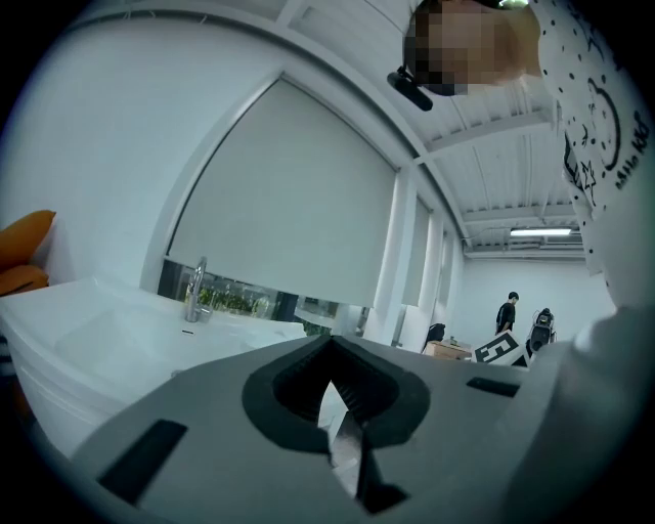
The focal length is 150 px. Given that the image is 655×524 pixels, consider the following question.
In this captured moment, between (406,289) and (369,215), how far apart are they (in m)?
1.021

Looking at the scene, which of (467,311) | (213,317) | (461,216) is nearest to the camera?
(213,317)

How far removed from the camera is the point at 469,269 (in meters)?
2.914

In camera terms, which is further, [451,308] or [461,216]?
[451,308]

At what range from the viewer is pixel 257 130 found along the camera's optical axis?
74.7cm

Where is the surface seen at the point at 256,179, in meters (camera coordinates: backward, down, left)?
(-0.780, -0.470, 0.406)

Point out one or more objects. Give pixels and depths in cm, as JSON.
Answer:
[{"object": "tap", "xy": [194, 292], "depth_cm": 45.6}]

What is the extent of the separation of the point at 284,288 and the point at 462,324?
13.019ft

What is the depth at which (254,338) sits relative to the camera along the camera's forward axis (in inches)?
20.56

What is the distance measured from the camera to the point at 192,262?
0.622 meters

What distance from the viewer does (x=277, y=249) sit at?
2.858 ft

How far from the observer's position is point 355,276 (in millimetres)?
1226

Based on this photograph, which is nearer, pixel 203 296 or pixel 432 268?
pixel 203 296

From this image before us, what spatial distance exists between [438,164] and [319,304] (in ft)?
7.472

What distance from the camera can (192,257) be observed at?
0.622 metres

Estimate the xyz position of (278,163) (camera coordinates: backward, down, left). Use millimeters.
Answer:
(-846, -614, 302)

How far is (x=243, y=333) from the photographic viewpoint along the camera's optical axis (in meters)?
0.531

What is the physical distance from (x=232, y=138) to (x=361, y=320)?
1978mm
